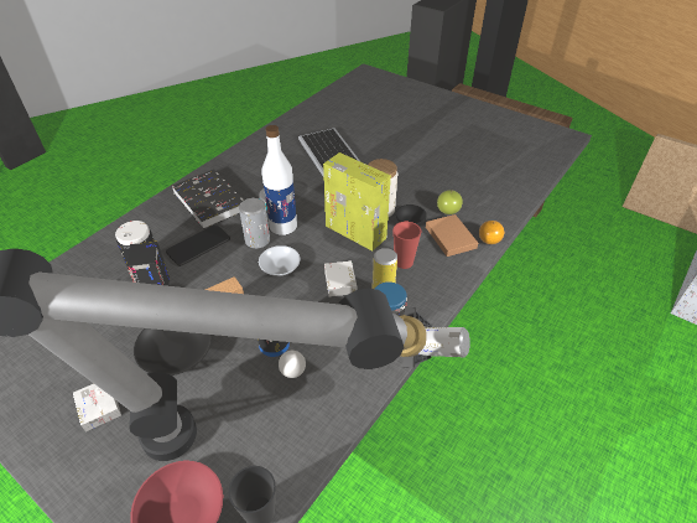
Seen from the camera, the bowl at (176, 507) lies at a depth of 91.4 centimeters.
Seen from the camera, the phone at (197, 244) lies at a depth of 138.2 centimeters.
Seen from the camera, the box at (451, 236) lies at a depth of 138.7 centimeters.
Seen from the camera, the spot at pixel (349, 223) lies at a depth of 137.1 centimeters.
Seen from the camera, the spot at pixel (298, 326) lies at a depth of 71.6 centimeters.
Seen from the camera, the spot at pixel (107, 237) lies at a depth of 141.5 centimeters.
